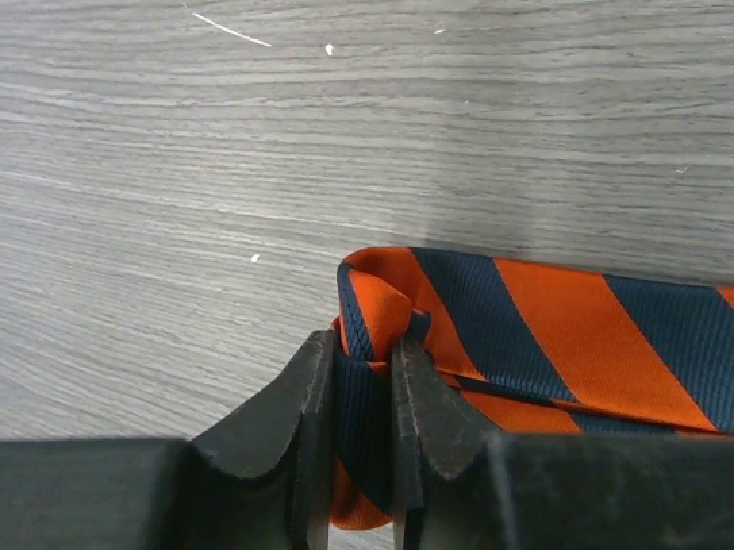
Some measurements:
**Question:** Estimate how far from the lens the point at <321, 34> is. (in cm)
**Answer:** 18.5

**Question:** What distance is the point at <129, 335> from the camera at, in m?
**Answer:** 0.238

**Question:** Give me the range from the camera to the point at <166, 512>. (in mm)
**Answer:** 42

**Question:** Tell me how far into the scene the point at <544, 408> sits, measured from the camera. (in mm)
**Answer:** 154

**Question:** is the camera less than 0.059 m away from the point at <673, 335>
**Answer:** no

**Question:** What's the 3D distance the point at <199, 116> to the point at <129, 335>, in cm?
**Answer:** 9.4

